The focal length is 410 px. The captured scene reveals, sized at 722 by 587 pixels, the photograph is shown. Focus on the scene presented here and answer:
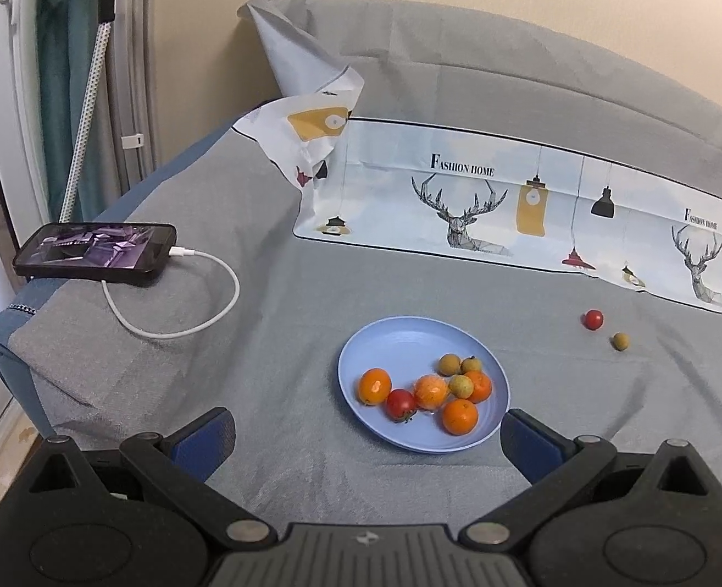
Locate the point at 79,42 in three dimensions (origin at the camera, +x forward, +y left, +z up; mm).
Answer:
(547, 555, 501)

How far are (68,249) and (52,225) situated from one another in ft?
0.208

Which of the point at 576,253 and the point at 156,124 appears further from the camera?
the point at 156,124

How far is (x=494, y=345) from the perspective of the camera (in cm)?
52.4

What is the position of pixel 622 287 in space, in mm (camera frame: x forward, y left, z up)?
(672, -502, 16)

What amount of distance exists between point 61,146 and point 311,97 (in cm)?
58.7

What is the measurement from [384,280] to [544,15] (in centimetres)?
71.6

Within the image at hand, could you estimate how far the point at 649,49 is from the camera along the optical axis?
2.190ft

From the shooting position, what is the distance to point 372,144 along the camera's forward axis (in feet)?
2.422

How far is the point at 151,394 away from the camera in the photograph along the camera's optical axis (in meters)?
0.268

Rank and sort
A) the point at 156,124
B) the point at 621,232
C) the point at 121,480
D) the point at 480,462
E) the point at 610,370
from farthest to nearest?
the point at 156,124
the point at 621,232
the point at 610,370
the point at 480,462
the point at 121,480

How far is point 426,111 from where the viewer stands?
27.79 inches

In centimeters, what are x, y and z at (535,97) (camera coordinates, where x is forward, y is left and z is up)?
(66.9, -33.0, 37.9)

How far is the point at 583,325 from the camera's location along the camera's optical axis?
57.4cm

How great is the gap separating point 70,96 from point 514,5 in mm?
961

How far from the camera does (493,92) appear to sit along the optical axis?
0.677 meters

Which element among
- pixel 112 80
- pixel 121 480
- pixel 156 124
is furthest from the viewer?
pixel 156 124

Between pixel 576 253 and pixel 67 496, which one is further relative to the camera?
pixel 576 253

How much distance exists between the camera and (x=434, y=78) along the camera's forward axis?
67.7 centimetres

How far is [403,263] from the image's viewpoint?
654 mm

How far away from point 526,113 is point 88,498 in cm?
82.3

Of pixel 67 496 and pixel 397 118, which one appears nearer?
pixel 67 496

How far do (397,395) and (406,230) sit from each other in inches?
15.59
